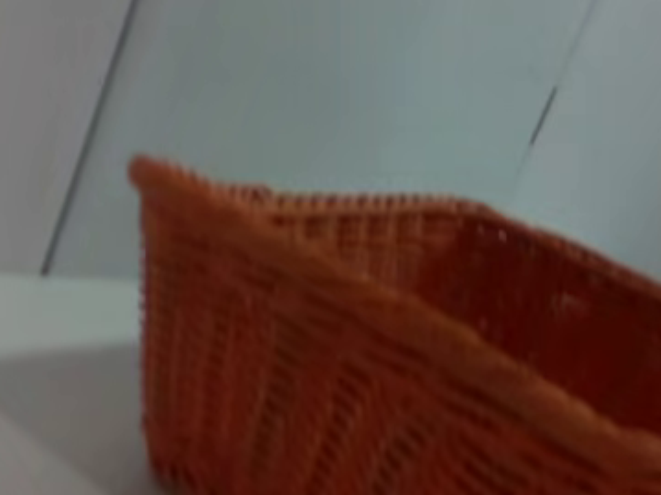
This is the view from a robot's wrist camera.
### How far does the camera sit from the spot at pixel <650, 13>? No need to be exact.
90cm

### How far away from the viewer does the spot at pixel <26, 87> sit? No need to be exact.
51cm

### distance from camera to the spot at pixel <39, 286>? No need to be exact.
58cm

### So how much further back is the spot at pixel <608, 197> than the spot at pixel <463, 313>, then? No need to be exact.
35cm

